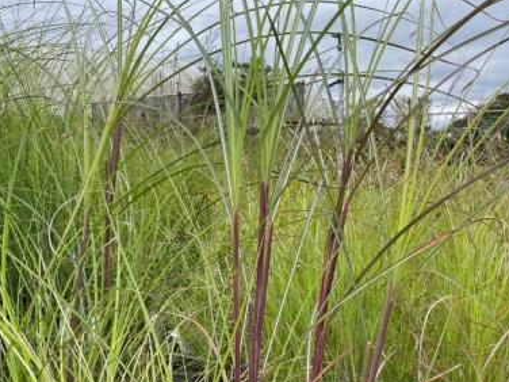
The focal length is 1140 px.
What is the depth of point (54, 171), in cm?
288.3
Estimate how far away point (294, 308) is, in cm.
258.8
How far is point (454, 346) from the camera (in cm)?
229.1
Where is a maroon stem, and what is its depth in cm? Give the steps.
Location: (108, 203)
Edges: (104, 291), (119, 121)
Size in pixels = sqrt((119 - 104)^2 + (291 - 121)^2) = 171 px
Real size ≈ 31.2 cm
Depth = focal length * real size / size in pixels = 1140 * 31.2 / 171 = 208.0 cm
